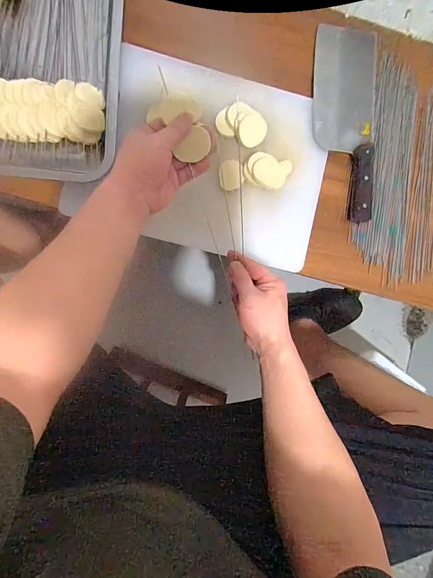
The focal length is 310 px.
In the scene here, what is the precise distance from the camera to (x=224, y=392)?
2.557 feet

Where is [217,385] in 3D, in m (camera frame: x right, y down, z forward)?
(0.003, 0.238, 0.782)

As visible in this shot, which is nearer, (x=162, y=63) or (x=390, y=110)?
(x=162, y=63)

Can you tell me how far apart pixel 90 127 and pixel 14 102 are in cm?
9.7

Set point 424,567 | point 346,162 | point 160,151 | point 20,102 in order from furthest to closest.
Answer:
point 424,567 > point 346,162 > point 20,102 > point 160,151

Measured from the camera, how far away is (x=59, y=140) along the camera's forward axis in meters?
0.442

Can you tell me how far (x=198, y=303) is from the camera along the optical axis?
789mm

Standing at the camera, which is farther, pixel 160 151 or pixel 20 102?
pixel 20 102

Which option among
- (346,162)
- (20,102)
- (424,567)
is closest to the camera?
(20,102)

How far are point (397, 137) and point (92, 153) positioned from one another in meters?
0.477

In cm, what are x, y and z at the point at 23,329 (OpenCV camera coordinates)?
(-15.9, 3.3, 25.9)

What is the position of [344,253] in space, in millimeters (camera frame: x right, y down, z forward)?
(205, -56, 506)

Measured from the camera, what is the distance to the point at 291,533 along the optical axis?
0.312 meters

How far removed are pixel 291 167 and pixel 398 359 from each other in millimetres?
605

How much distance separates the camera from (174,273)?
76.7cm

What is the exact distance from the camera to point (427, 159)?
20.24 inches

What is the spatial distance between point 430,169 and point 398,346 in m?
0.470

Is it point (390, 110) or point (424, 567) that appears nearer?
point (390, 110)

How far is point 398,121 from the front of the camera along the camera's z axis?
0.510 m

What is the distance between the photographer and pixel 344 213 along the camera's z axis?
49.9 cm

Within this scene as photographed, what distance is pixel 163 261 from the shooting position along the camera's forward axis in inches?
29.64

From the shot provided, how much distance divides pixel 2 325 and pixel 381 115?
23.40 inches

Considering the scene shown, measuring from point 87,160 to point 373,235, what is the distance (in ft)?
1.480
